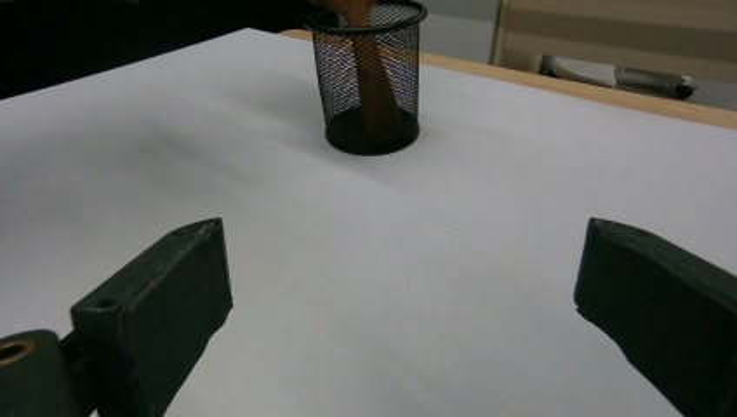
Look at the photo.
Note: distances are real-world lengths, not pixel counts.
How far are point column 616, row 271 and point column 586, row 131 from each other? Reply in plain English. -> Looks like 287 mm.
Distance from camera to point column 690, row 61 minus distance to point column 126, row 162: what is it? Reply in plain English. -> By about 789 mm.
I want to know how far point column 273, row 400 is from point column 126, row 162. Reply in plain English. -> 257 mm
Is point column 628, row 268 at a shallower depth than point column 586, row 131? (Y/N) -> Y
